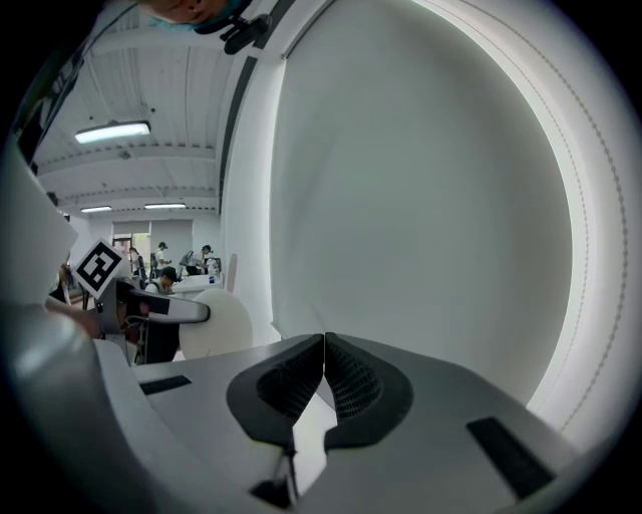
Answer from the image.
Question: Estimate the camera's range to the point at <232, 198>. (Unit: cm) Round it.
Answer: ~57cm

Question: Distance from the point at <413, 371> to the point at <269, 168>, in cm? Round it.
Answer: ~79cm

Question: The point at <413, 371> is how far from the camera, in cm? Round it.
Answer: ~5cm

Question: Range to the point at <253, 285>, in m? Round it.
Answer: ~0.62m

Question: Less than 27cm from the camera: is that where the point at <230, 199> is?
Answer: No

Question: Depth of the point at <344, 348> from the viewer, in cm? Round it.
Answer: ~8cm

